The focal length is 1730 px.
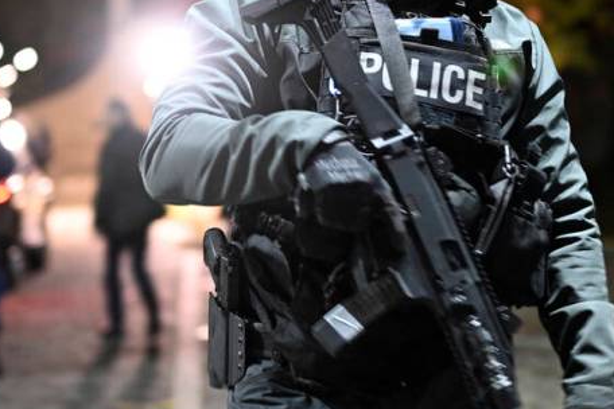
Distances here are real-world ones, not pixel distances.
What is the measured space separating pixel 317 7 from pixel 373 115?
0.27 meters

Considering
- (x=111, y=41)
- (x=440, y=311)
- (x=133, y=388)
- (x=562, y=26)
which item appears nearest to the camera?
(x=440, y=311)

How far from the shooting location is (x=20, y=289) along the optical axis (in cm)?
1641

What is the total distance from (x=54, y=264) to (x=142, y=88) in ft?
135

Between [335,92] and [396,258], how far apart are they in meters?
0.38

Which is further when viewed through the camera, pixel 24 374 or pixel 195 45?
pixel 24 374

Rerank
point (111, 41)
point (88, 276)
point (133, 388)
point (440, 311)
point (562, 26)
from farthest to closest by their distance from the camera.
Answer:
point (111, 41), point (562, 26), point (88, 276), point (133, 388), point (440, 311)

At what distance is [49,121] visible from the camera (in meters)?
60.9

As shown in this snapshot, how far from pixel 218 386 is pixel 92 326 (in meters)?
10.4

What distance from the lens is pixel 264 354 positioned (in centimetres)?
304

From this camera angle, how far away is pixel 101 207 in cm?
1241

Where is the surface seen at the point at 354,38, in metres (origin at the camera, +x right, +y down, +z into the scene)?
(0.08, -0.29, 2.99)

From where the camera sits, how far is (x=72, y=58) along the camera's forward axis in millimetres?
77280

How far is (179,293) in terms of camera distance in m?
15.8

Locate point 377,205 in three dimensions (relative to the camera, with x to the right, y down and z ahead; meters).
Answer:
(0.11, 0.00, 2.61)

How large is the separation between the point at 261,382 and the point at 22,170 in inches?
610

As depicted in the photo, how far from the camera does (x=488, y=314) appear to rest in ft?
9.12

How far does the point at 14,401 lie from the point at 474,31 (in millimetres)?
7003

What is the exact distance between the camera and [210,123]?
280 centimetres

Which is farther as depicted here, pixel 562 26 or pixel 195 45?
pixel 562 26

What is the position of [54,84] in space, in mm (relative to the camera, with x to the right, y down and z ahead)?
(-11307, -5396, 77211)

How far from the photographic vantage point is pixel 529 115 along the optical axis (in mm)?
3148

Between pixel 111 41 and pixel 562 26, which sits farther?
pixel 111 41
